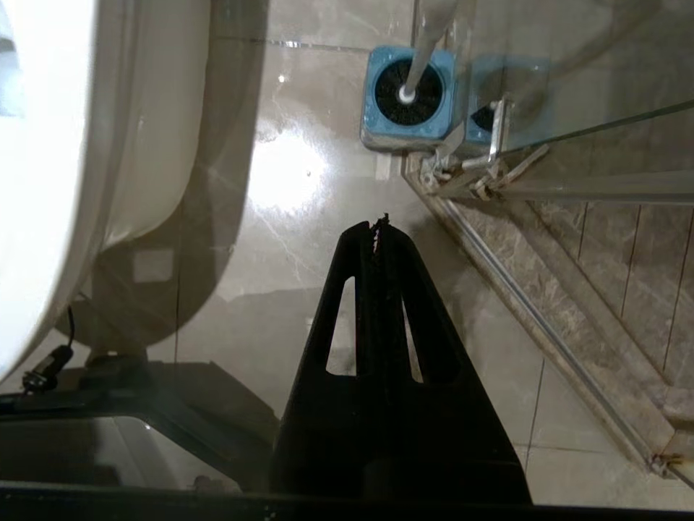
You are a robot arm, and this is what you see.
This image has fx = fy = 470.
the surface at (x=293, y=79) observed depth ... 675 mm
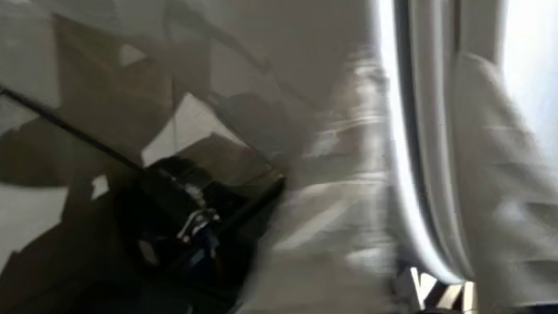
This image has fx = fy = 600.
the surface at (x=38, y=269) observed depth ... 624 mm
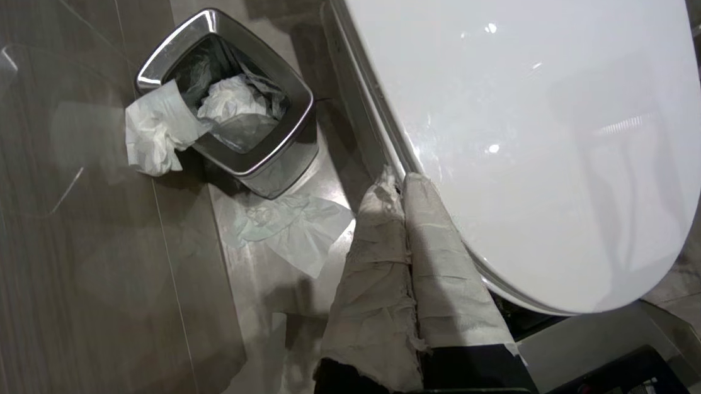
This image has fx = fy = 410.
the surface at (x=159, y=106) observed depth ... 577 mm
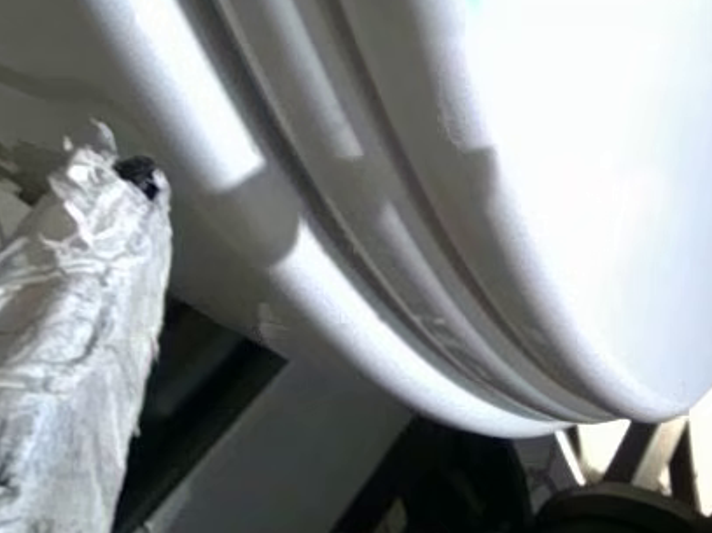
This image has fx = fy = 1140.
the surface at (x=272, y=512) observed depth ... 461 mm
